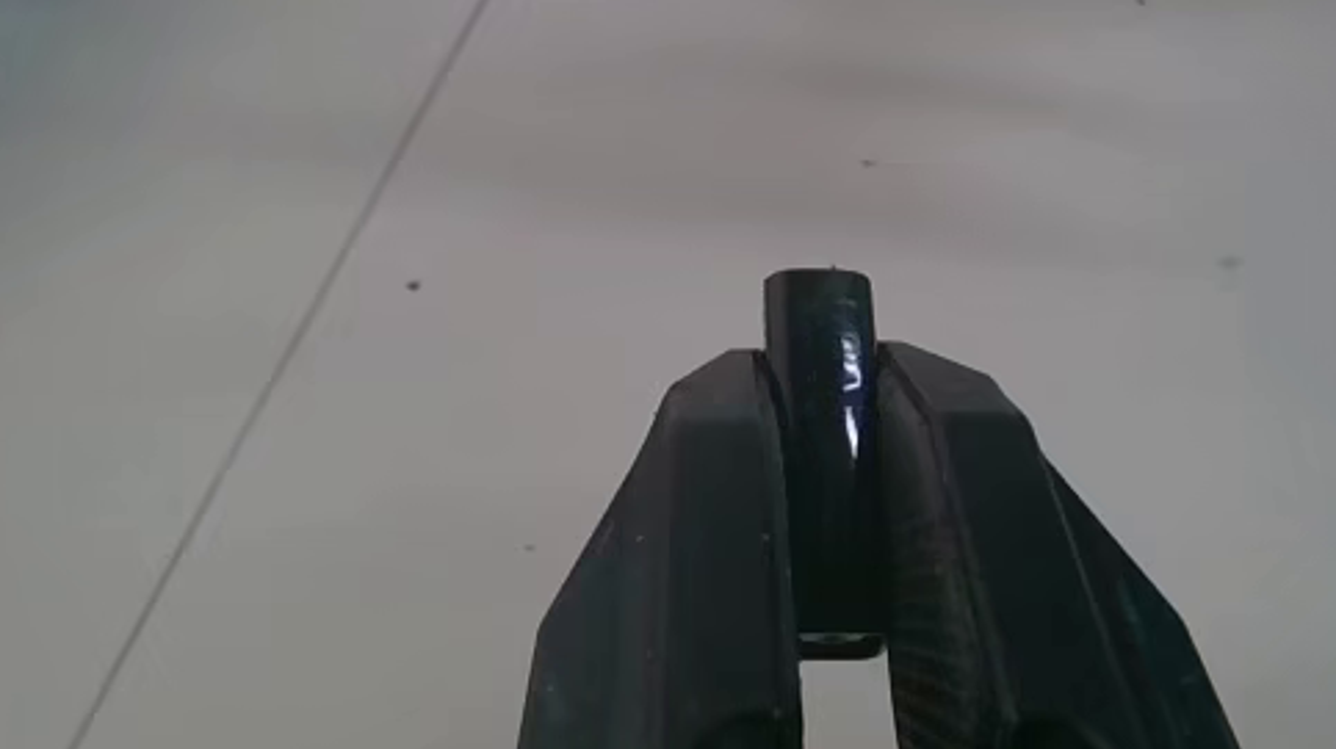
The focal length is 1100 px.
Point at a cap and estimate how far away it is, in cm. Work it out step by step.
Pixel: (820, 355)
Opposite edges: (817, 268), (829, 658)
Size in pixels = sqrt((829 - 817)^2 + (658 - 268)^2) = 390 px
Actual size: about 3.2 cm
Distance from the camera = focal length * actual size / size in pixels = 1100 * 3.2 / 390 = 9.0 cm
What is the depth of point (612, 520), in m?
0.074
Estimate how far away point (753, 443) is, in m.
0.076
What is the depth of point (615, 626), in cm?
6.5
